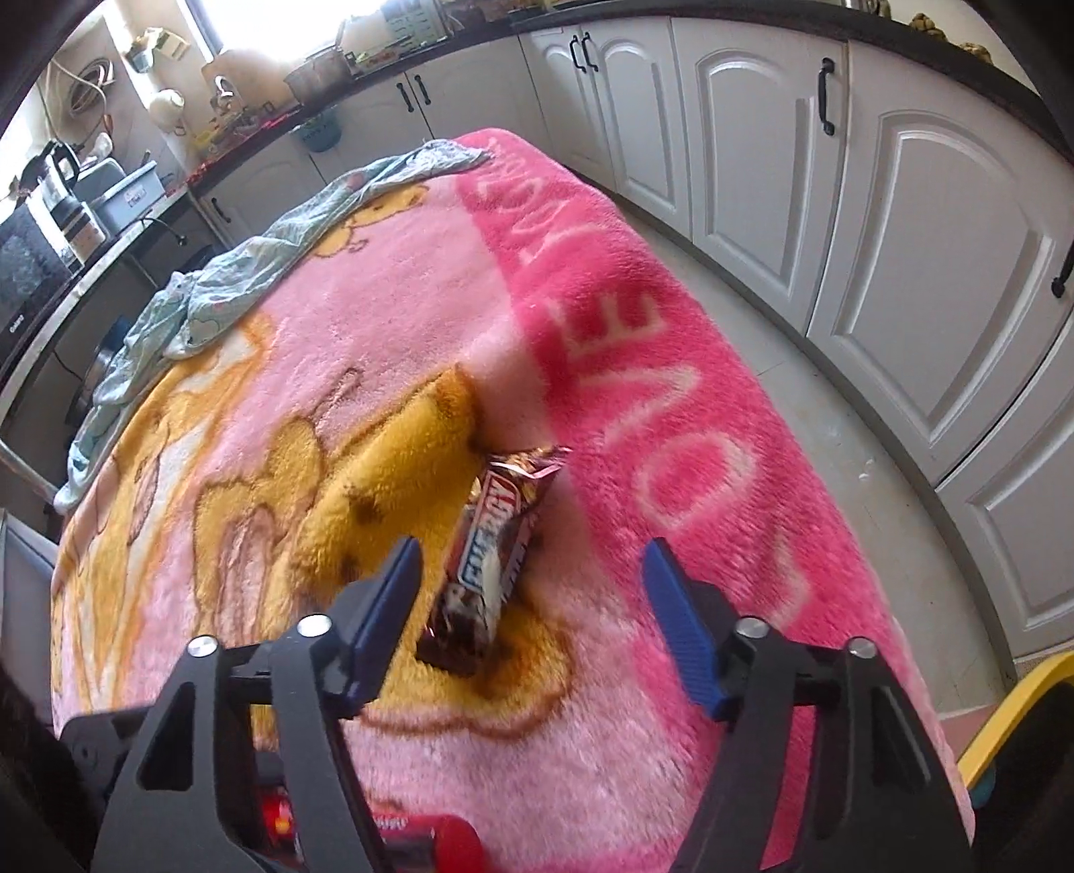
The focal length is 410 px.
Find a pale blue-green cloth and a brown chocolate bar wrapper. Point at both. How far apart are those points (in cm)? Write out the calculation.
Pale blue-green cloth: pixel (256, 283), depth ≈ 32.2 cm
Brown chocolate bar wrapper: pixel (494, 558), depth ≈ 12.7 cm
Gap in the image plane ≈ 33.0 cm
Depth gap = 32.2 - 12.7 = 19.5 cm
Straight-line distance = sqrt(gap in the image plane^2 + depth gap^2) = sqrt(33.0^2 + 19.5^2) = 38.3 cm
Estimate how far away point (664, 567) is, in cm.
9.8
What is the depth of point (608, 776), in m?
0.09
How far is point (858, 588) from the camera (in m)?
0.10
